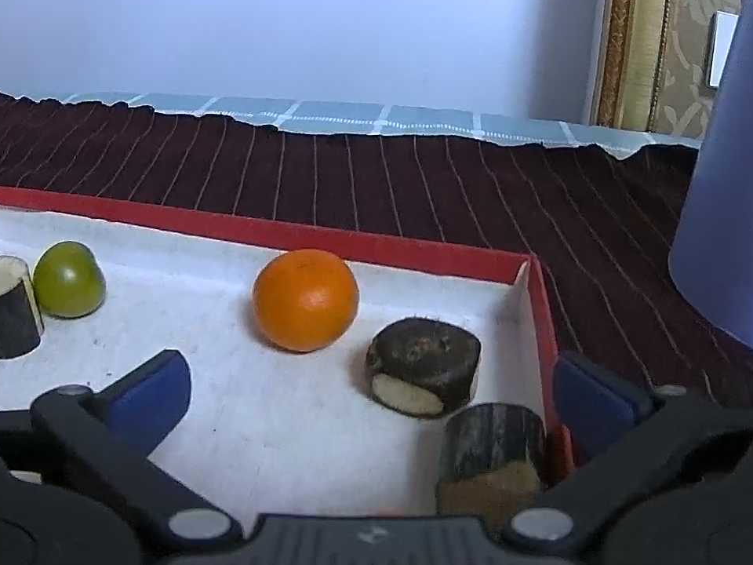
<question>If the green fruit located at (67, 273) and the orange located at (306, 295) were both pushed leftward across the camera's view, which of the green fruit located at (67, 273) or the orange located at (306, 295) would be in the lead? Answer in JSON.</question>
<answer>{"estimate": "the green fruit"}</answer>
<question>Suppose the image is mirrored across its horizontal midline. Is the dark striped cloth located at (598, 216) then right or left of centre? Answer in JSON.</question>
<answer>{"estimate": "right"}</answer>
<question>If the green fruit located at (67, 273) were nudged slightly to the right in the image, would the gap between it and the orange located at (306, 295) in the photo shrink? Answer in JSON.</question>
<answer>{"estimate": "yes"}</answer>
